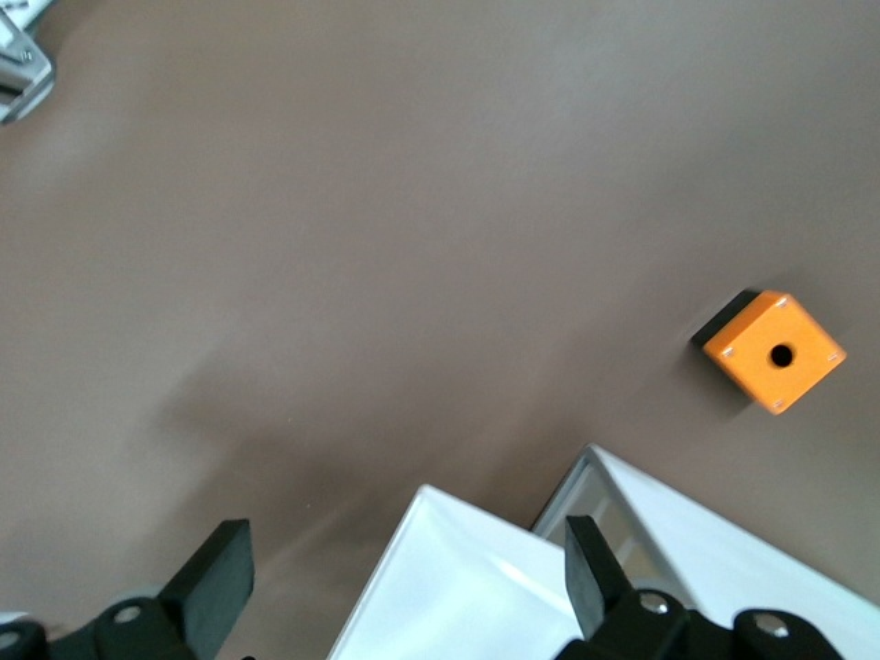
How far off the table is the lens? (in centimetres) 50.8 centimeters
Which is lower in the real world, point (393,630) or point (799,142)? point (799,142)
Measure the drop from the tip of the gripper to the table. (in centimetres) 35.8 centimeters
